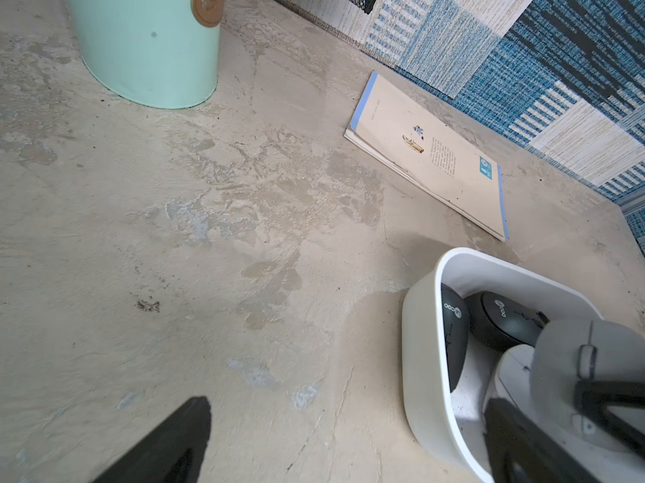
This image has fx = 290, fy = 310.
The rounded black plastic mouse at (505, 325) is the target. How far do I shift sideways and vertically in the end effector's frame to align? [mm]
Move the gripper 143 mm right and 91 mm down.
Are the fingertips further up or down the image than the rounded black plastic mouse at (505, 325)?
In the image, the fingertips appear further down.
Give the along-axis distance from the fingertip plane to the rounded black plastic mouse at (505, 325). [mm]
The rounded black plastic mouse at (505, 325): 145 mm.
